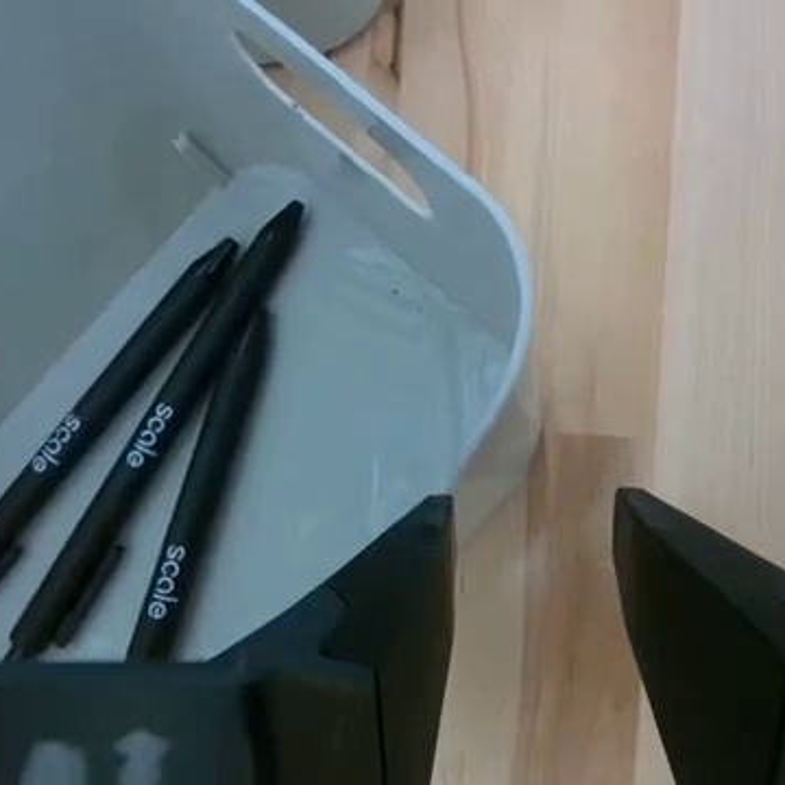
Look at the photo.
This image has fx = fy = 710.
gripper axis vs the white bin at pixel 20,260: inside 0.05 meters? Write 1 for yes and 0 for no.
0
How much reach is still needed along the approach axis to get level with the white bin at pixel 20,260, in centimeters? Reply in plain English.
The remaining forward travel before the fingers are even with the white bin at pixel 20,260 is 7.3 centimeters.
